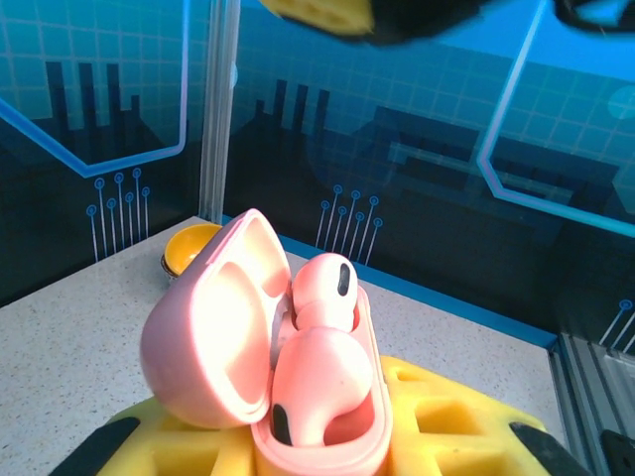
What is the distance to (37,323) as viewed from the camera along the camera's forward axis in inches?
18.87

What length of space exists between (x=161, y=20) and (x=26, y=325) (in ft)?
1.561

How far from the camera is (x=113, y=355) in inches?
18.08

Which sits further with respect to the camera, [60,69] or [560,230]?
[560,230]

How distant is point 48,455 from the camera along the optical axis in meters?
0.347

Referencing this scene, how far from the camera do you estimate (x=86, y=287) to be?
21.94 inches

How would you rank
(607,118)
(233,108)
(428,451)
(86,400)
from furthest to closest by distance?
(233,108)
(607,118)
(86,400)
(428,451)

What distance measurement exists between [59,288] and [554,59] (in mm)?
777

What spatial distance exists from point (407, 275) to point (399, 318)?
0.144 meters

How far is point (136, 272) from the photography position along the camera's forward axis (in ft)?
2.003

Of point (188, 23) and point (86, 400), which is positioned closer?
point (86, 400)

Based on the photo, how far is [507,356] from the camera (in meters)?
0.591

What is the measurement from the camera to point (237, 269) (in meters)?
0.071

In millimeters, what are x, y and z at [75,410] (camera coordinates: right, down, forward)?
(-246, 176, 389)

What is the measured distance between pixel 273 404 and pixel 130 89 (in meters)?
0.642

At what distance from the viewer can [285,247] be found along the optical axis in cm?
78.6

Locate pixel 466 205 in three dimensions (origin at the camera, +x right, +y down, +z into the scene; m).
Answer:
(0.257, -0.055, 0.664)
